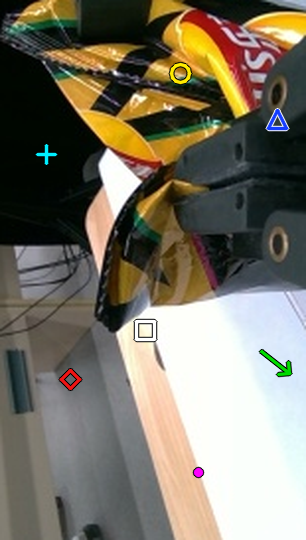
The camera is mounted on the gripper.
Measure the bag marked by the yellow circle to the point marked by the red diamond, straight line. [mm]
1944 mm.
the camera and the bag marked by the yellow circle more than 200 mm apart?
No.
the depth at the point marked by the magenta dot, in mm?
398 mm.
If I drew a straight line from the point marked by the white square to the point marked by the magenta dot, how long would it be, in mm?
151 mm.
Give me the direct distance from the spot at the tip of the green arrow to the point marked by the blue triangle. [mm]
264 mm.
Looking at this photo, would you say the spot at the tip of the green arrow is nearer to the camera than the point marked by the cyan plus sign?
Yes.
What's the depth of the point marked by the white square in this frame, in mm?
480 mm.
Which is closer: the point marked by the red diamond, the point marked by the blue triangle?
The point marked by the blue triangle.
